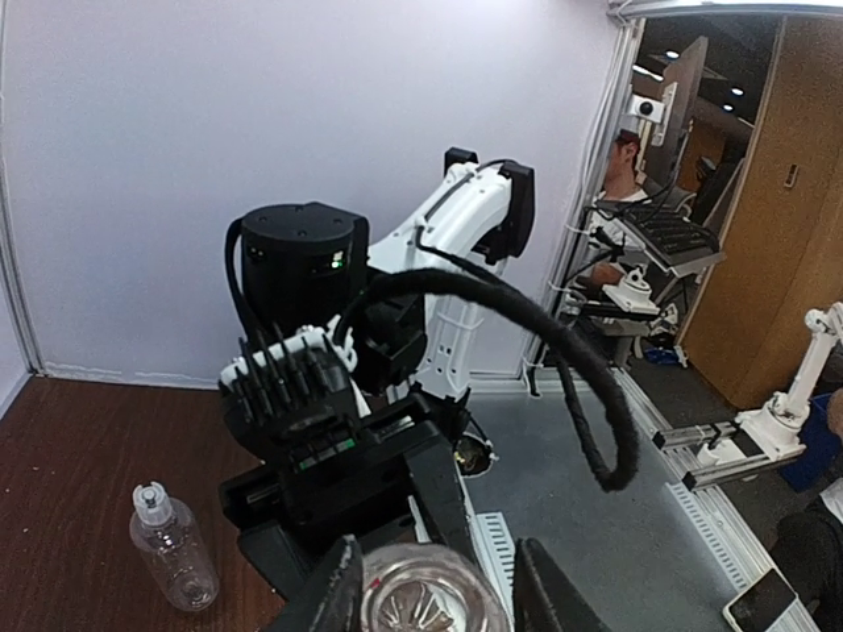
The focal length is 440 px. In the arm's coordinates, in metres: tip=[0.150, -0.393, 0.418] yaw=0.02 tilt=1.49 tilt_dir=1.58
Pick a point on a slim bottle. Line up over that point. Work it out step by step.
Slim bottle: at (426, 599)
Where the gripper would land: (419, 614)
Gap right in the image ~ 0.002 m
Gap up in the image ~ 0.006 m
Image right, in the arm's axes = (cos(yaw), sin(yaw)) = (cos(0.02), sin(0.02)) = (1.000, 0.020)
Image up, in the arm's axes = (-sin(yaw), cos(yaw)) = (-0.020, 1.000)
Move = gap right * image right + gap up * image up = 0.002 * (1.000, 0.020) + 0.006 * (-0.020, 1.000) = (0.002, 0.006) m
New position = tip + move = (0.150, -0.393) + (0.002, 0.006) = (0.152, -0.387) m
Length of the move = sqrt(0.002**2 + 0.006**2) = 0.006 m
Lined up before the move (within 0.02 m)? 0.006 < 0.02, so yes
